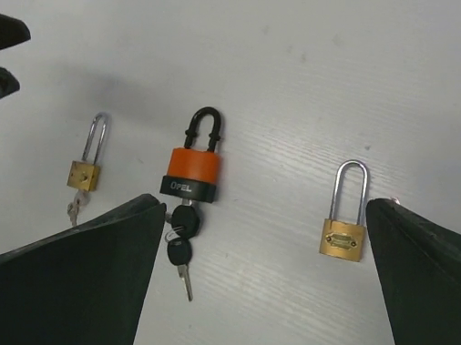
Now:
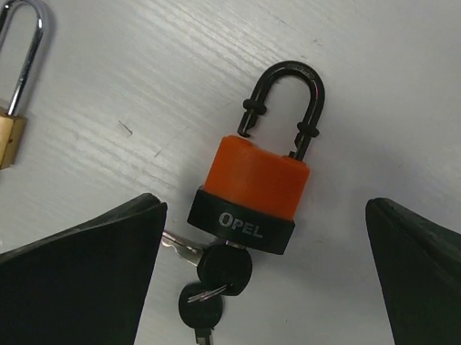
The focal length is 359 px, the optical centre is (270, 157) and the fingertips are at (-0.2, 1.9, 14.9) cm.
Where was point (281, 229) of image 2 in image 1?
[207, 188]
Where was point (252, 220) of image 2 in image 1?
[186, 183]
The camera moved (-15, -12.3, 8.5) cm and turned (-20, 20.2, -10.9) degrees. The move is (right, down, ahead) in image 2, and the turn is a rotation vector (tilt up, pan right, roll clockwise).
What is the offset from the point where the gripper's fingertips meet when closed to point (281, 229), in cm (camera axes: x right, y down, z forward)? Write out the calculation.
In image 1: (207, 188)
Lens distortion: small
Without the rotation = (207, 188) rotated by (20, -20.2, 10.9) degrees = (62, 26)
Disparity in x = 62 − 281 = -219 px
Pixels from centre = 62 − 270 = -208 px
Depth = (focal length × move right − pixels from centre × move ahead) / disparity = (359 × (-15) − (-208) × 8.5) / (-219) = (-5385 − (-1768)) / (-219) = -3617 / (-219) = 16.5 cm
Right of the camera = (x − centre x) × depth / focal length = (281 − 270) × 16.5 / 359 = 0.5 cm
Down from the camera = (y − centre y) × depth / focal length = (229 − 157) × 16.5 / 359 = 3.3 cm
Offset = (right, down, depth) − fingertips = (0.5, 3.3, 16.5) − (-0.2, 1.9, 14.9) = (0.7, 1.4, 1.6) cm
Is that point where the fingertips would close? no
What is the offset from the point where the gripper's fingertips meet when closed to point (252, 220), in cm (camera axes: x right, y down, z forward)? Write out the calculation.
In image 1: (186, 183)
Lens distortion: small
Without the rotation = (186, 183) rotated by (20, -20.2, 10.9) degrees = (34, 13)
Disparity in x = 34 − 252 = -218 px
Pixels from centre = 34 − 270 = -236 px
Depth = (focal length × move right − pixels from centre × move ahead) / disparity = (359 × (-15) − (-236) × 8.5) / (-218) = (-5385 − (-2006)) / (-218) = -3379 / (-218) = 15.5 cm
Right of the camera = (x − centre x) × depth / focal length = (252 − 270) × 15.5 / 359 = -0.8 cm
Down from the camera = (y − centre y) × depth / focal length = (220 − 157) × 15.5 / 359 = 2.7 cm
Offset = (right, down, depth) − fingertips = (-0.8, 2.7, 15.5) − (-0.2, 1.9, 14.9) = (-0.6, 0.8, 0.6) cm
Is that point where the fingertips would close? maybe
